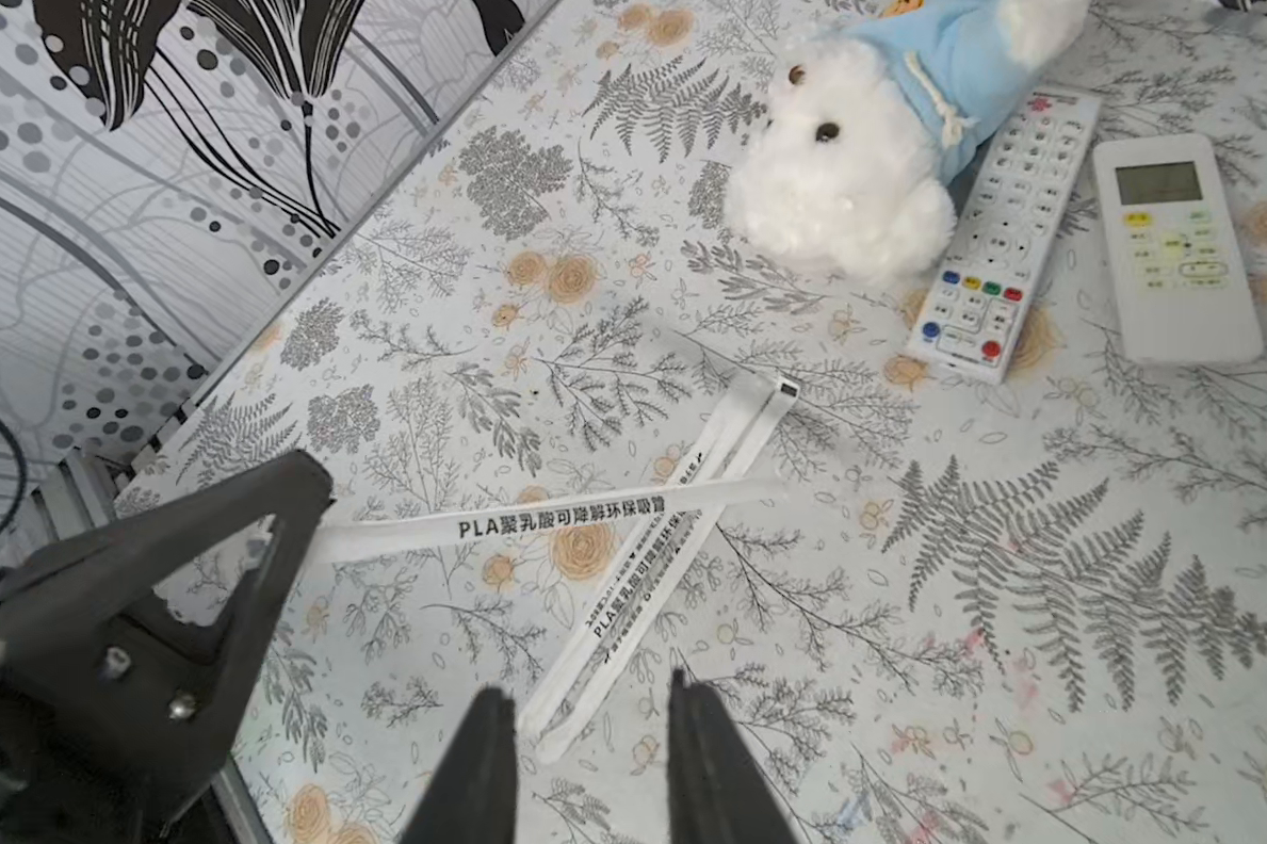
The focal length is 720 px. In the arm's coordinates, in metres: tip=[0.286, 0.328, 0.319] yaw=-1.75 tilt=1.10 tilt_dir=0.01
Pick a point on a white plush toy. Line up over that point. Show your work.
White plush toy: pixel (890, 99)
Where the gripper would land: (824, 812)
Gap right in the picture ≈ 0.094 m
Gap up in the picture ≈ 0.294 m
Picture right, in the arm's axes = (cos(yaw), sin(yaw)) = (cos(-1.75), sin(-1.75)) = (-0.178, -0.984)
Picture up, in the arm's axes = (-sin(yaw), cos(yaw)) = (0.984, -0.178)
Move = gap right × picture right + gap up × picture up = 0.094 × (-0.178, -0.984) + 0.294 × (0.984, -0.178) = (0.273, -0.145) m
New position = tip + move = (0.286, 0.328) + (0.273, -0.145) = (0.559, 0.183) m
Distance to move = √(0.273² + (-0.145)²) = 0.309 m
Lined up already (within 0.02 m)? 0.309 ≥ 0.02, so no
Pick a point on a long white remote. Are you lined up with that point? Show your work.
Long white remote: pixel (968, 330)
Where the gripper would land: (824, 812)
Gap right in the picture ≈ 0.113 m
Gap up in the picture ≈ 0.203 m
Picture right, in the arm's axes = (cos(yaw), sin(yaw)) = (cos(-1.75), sin(-1.75)) = (-0.178, -0.984)
Picture up, in the arm's axes = (-sin(yaw), cos(yaw)) = (0.984, -0.178)
Move = gap right × picture right + gap up × picture up = 0.113 × (-0.178, -0.984) + 0.203 × (0.984, -0.178) = (0.180, -0.147) m
New position = tip + move = (0.286, 0.328) + (0.180, -0.147) = (0.466, 0.181) m
Distance to move = √(0.180² + (-0.147)²) = 0.232 m
Lined up (within 0.02 m)? 0.232 ≥ 0.02, so no
